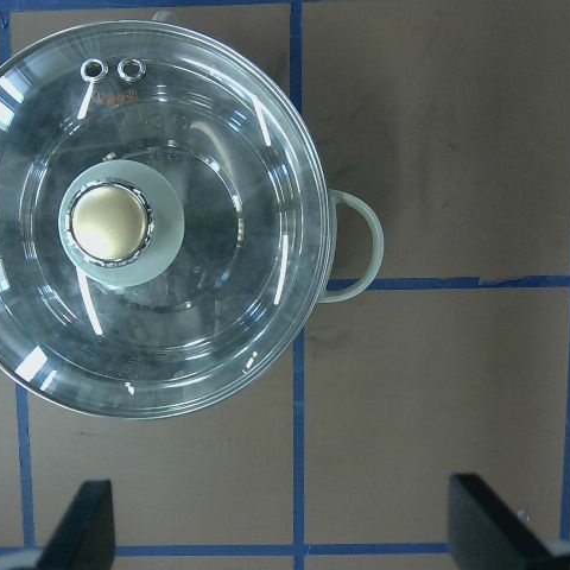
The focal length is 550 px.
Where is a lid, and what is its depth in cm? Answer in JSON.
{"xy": [132, 215], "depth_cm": 27.2}
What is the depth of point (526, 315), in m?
0.47
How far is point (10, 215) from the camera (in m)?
0.36
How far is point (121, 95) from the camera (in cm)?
35.3
